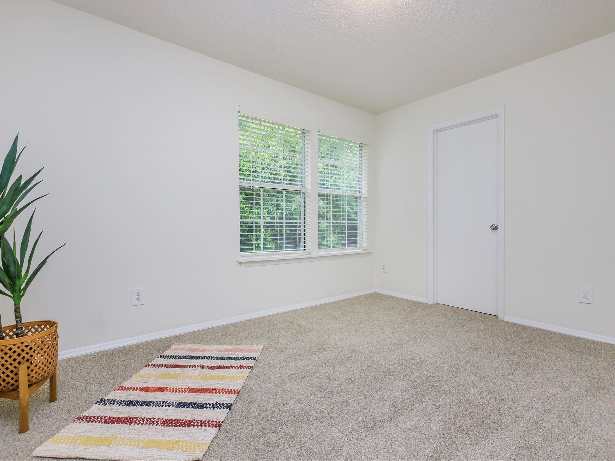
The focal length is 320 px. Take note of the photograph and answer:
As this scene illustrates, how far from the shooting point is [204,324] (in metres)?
2.86

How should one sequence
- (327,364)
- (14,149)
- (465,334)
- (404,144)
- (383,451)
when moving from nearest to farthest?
(383,451)
(14,149)
(327,364)
(465,334)
(404,144)

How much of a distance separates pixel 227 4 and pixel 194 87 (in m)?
0.82

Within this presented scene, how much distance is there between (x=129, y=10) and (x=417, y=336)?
3.31 meters

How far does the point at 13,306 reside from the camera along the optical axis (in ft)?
6.96

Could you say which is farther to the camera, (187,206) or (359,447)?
(187,206)

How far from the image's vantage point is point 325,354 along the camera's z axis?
2.27m

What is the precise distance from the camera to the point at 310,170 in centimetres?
365

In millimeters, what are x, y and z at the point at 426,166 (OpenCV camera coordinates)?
(1425, -761, 3748)

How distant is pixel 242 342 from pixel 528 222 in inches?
110

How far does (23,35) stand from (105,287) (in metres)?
1.77

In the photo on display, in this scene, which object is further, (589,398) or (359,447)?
(589,398)

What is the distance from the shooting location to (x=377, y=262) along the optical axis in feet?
14.4

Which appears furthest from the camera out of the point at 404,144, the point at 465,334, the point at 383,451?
the point at 404,144

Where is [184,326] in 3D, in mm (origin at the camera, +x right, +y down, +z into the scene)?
(-1073, 839, 2757)

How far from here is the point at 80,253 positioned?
228 centimetres

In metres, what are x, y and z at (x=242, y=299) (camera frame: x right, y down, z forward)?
(-0.64, 0.68, 3.12)

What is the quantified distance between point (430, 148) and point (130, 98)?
309cm

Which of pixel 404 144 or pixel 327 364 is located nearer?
pixel 327 364

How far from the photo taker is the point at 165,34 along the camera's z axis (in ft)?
8.32

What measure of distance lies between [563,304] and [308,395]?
2.47m

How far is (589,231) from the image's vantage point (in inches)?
102

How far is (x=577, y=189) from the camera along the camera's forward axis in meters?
2.64
